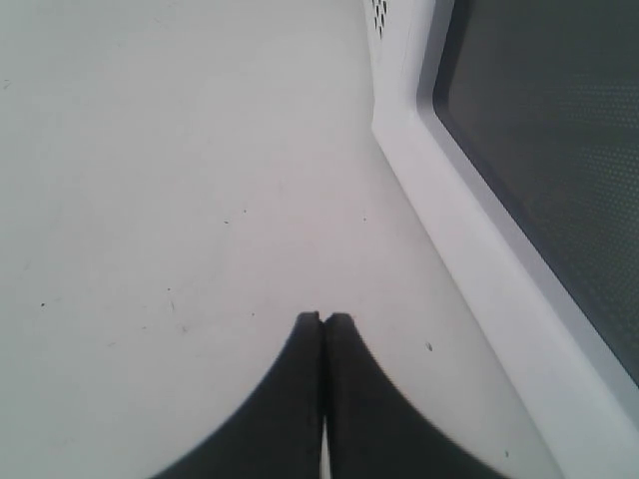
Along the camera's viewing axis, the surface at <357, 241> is 31.1 cm out.
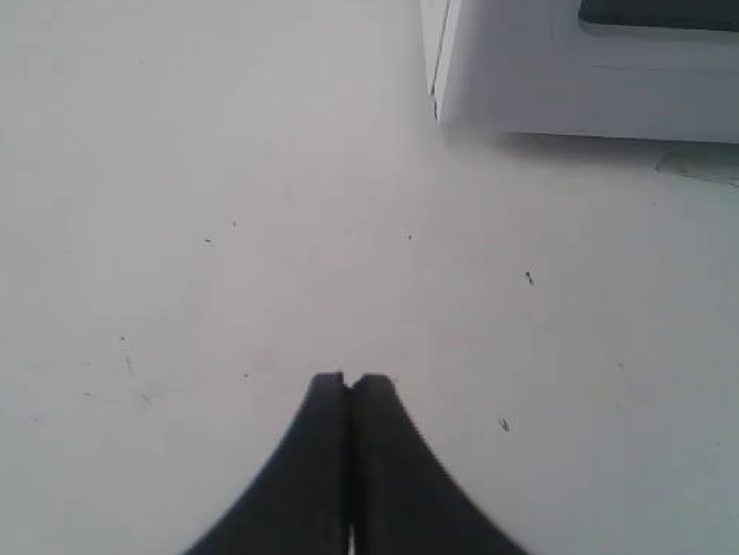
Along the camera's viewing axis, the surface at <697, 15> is 31.4 cm out.
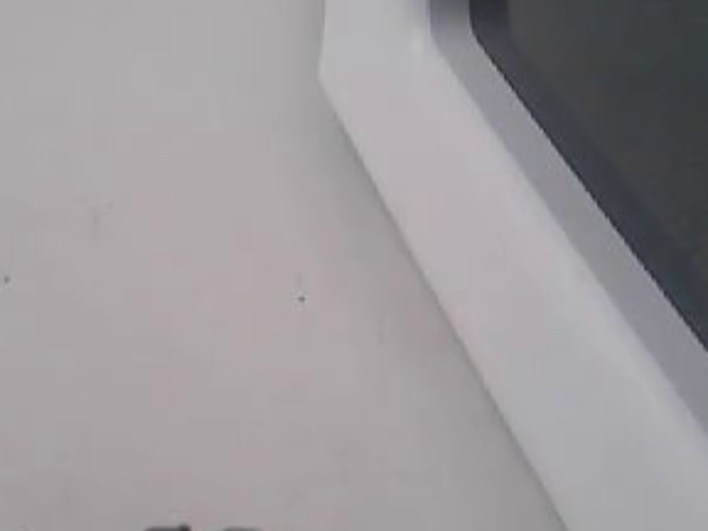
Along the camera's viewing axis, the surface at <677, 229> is 23.4 cm out.
